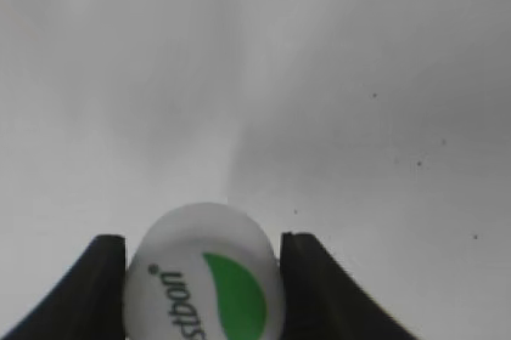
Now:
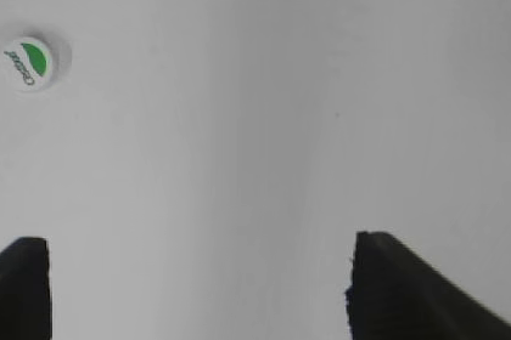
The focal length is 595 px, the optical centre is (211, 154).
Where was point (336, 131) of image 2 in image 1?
out of view
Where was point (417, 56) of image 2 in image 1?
out of view
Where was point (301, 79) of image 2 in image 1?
out of view
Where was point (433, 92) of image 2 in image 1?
out of view
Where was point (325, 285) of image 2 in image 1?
out of view
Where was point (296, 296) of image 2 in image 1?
out of view
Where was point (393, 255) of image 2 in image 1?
on the gripper
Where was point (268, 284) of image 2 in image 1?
out of view
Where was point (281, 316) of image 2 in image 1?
out of view
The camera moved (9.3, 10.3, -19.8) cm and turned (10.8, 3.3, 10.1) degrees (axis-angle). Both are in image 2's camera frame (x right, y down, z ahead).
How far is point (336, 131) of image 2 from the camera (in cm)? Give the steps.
Same point in image 1: out of view, so can't triangulate
Depth by eye ≈ 35.2 cm
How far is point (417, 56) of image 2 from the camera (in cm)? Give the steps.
Same point in image 1: out of view, so can't triangulate
Depth by eye ≈ 34.8 cm
